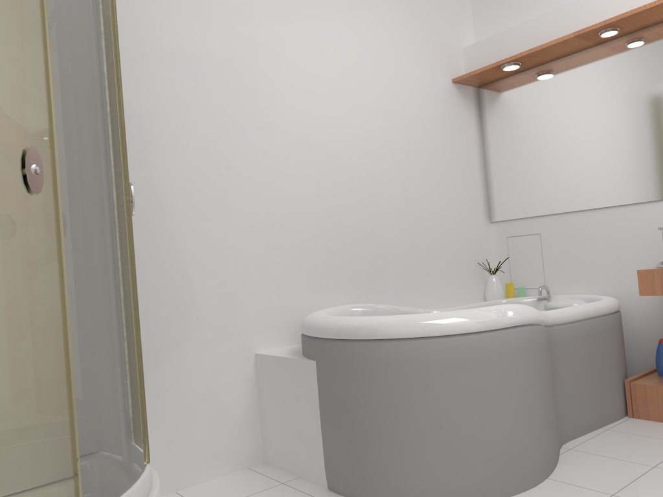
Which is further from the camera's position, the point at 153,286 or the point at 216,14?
the point at 216,14

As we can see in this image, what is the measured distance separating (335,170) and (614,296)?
1.68m

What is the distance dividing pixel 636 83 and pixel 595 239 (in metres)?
0.85

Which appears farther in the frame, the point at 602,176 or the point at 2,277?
the point at 602,176

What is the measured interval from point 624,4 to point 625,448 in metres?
2.14

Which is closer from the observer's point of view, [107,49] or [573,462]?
[107,49]

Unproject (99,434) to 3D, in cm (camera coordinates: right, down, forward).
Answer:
(-85, 68, 211)

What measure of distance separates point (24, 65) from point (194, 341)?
136 cm

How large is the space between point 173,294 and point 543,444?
1.54 metres

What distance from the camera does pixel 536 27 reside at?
10.8ft

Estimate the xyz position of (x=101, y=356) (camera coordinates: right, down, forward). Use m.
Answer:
(-0.84, 0.39, 2.09)

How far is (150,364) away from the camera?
2.27 m

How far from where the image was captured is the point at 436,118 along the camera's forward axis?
347 cm

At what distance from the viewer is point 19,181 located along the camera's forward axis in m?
1.26

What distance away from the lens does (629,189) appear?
3.05 meters

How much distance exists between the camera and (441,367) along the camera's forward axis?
1956 mm

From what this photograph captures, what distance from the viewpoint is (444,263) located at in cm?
342

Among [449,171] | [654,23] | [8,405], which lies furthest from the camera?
[449,171]

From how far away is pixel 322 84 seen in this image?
115 inches

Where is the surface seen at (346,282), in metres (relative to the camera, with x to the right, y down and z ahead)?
(0.07, 0.17, 2.93)

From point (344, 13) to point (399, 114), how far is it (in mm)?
624

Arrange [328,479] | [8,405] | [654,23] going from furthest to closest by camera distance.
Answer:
[654,23]
[328,479]
[8,405]

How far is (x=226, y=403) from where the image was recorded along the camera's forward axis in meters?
2.46
